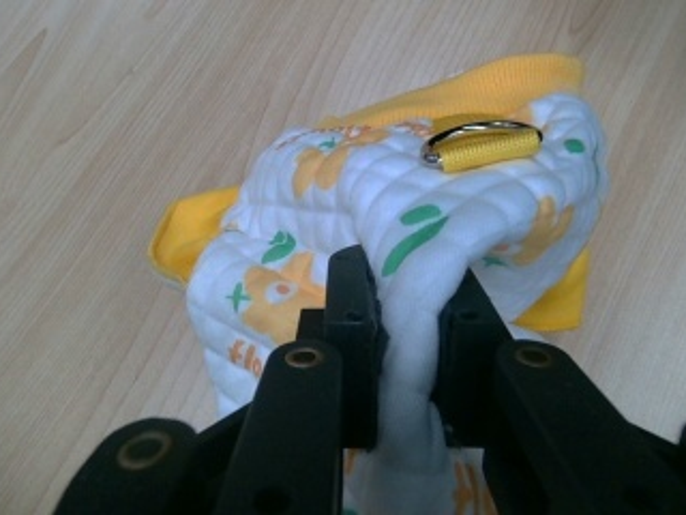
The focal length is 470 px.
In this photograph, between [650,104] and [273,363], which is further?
[650,104]

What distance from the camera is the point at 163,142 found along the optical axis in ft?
0.838

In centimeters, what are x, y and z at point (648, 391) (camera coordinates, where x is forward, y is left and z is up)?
(21.8, -14.4, -6.3)

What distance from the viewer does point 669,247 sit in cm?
22.8

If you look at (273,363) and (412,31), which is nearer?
(273,363)

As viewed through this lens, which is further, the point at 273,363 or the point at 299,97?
the point at 299,97

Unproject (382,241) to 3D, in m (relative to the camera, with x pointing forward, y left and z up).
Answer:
(0.091, -0.008, 0.003)

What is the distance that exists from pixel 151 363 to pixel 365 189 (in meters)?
0.181

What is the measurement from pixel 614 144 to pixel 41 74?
1.054ft

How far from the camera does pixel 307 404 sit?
0.204 ft

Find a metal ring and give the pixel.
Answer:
[481,134]

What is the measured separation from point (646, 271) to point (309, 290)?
19.1cm

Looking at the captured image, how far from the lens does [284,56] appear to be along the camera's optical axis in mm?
260

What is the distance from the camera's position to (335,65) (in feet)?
0.844

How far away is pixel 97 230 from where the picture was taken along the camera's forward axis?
0.249 meters

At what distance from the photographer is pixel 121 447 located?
57mm

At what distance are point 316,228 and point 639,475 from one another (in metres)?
0.091

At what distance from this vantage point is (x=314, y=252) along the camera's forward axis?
0.417 ft
